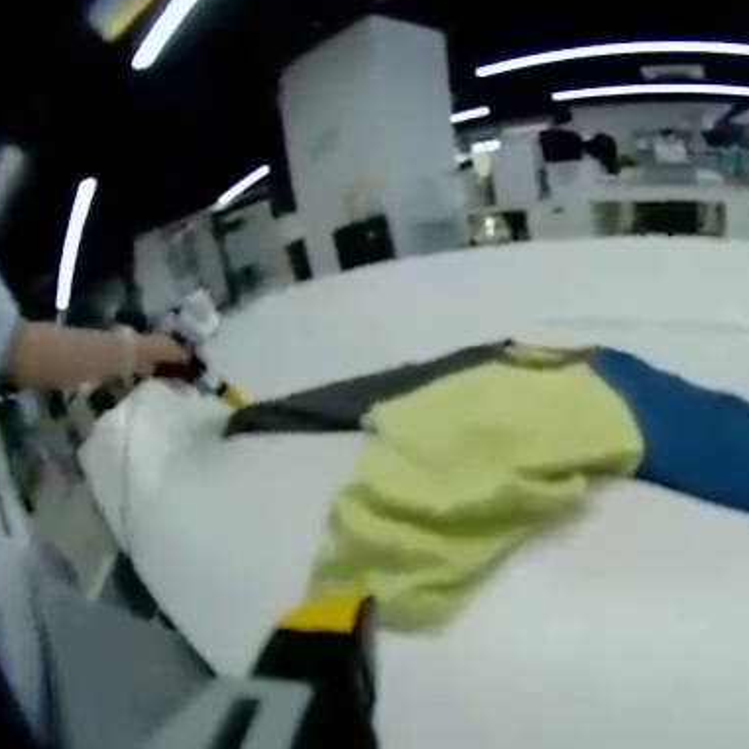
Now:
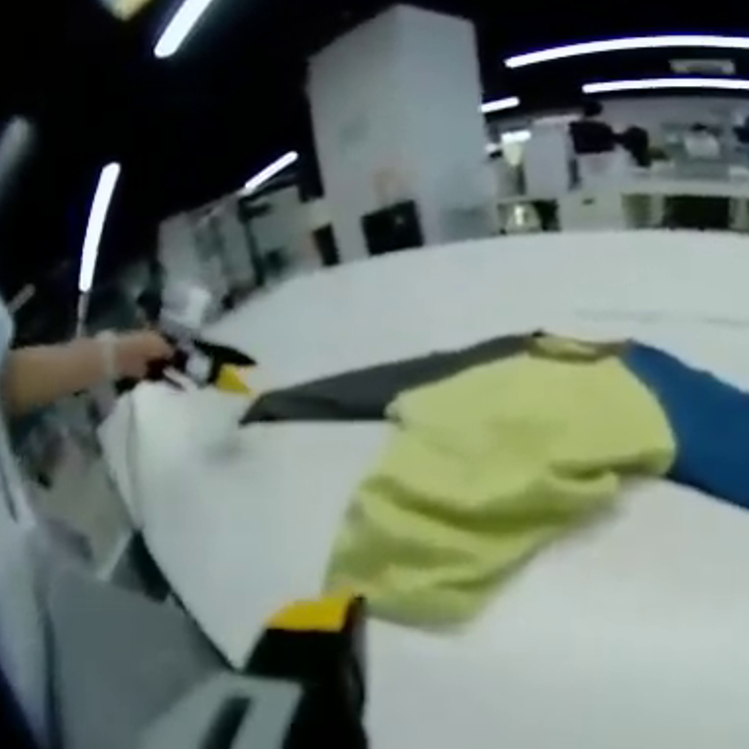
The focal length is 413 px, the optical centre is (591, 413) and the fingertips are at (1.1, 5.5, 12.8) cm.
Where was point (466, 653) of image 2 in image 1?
[446, 655]
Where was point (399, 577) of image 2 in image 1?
[379, 581]
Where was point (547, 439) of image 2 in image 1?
[517, 444]
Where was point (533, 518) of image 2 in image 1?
[503, 520]
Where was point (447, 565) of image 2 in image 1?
[423, 568]
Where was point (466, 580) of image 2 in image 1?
[442, 583]
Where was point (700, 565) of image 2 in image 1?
[671, 560]
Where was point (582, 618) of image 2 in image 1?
[555, 616]
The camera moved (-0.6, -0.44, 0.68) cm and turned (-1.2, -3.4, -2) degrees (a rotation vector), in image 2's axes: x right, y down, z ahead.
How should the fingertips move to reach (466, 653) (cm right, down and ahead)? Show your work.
In image 1: (446, 655)
Lens distortion: too large to triangulate
Estimated depth ≈ 20.6 cm
Right of the camera ≈ -7.4 cm
Down from the camera ≈ 14.2 cm
From the fingertips = (right, down, depth) - fingertips = (-7.4, 14.2, 20.6) - (1.1, 5.5, 12.8) = (-8.5, 8.7, 7.8) cm
Is that point where the fingertips would close? no
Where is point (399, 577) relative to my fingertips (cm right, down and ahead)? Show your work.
In image 1: (379, 581)
Lens distortion: too large to triangulate
Estimated depth ≈ 22.6 cm
Right of the camera ≈ -12.1 cm
Down from the camera ≈ 10.3 cm
From the fingertips = (right, down, depth) - fingertips = (-12.1, 10.3, 22.6) - (1.1, 5.5, 12.8) = (-13.2, 4.8, 9.8) cm
Is that point where the fingertips would close? no
